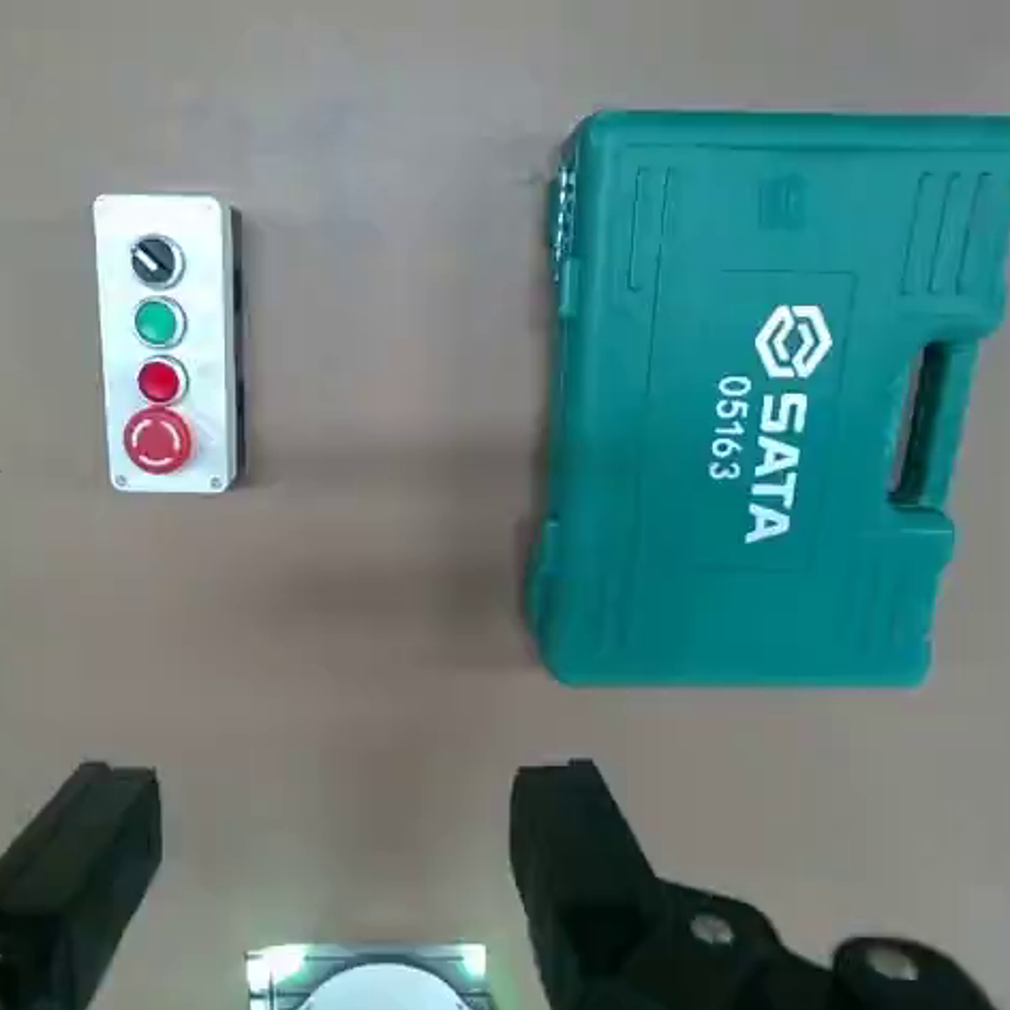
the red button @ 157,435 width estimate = 0.037 meters
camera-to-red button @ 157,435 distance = 0.474 meters
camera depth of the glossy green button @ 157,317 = 0.467 meters
